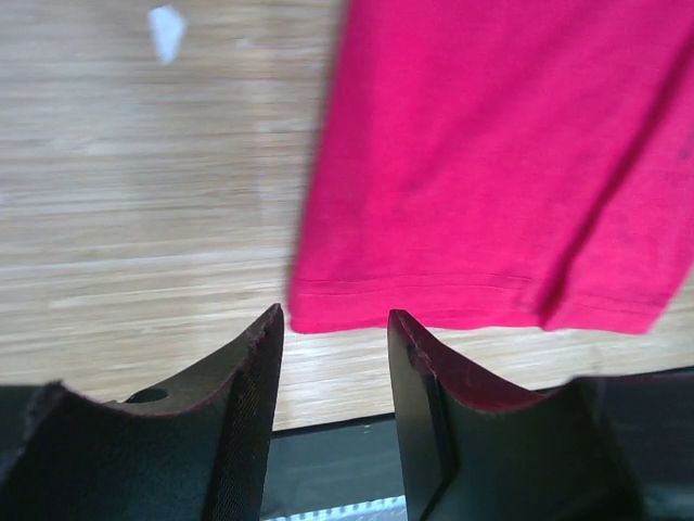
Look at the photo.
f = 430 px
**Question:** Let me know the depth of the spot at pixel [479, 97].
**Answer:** Around 16 centimetres.

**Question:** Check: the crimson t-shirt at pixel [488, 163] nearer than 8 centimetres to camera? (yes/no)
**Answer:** No.

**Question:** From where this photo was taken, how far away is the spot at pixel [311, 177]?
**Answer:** 17 centimetres.

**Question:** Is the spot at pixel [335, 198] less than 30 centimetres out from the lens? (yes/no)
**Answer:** Yes.

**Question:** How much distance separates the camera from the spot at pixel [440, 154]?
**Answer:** Around 17 centimetres.

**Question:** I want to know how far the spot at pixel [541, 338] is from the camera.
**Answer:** 26 centimetres or so.

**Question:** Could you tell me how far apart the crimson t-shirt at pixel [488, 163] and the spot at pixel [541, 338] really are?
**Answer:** I get 14 centimetres.

